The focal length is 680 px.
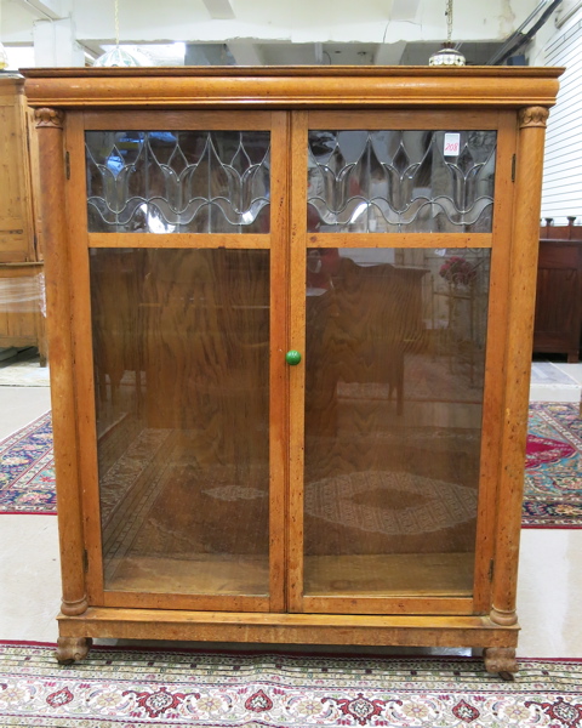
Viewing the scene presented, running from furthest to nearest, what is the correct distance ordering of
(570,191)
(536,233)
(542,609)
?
(570,191)
(542,609)
(536,233)

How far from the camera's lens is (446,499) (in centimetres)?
188

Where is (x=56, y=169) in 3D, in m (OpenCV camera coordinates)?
(-0.59, -0.49, 1.69)

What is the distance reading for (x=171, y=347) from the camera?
1.92m

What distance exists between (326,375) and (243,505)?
0.44 metres

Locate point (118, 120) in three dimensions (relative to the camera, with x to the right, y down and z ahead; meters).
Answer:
(-0.43, -0.61, 1.70)

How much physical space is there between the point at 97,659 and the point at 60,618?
163mm

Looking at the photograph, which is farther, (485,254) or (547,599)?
(547,599)

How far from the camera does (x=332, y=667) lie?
6.06 feet

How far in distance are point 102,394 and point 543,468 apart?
8.35ft

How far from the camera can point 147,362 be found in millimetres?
1924

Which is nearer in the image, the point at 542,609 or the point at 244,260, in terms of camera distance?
the point at 244,260

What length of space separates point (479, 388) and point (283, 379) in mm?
519

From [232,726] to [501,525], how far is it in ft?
2.74

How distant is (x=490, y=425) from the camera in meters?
1.77

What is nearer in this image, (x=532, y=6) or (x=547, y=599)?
(x=547, y=599)

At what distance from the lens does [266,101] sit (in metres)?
1.64

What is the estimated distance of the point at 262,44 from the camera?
9312 mm

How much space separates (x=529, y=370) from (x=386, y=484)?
0.50m

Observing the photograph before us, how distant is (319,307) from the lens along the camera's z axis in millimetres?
1786

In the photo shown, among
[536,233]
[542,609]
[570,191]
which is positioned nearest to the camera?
[536,233]

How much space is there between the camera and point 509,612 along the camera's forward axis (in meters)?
1.79

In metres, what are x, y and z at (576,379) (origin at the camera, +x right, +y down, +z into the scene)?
(2.39, 0.13, 5.67)
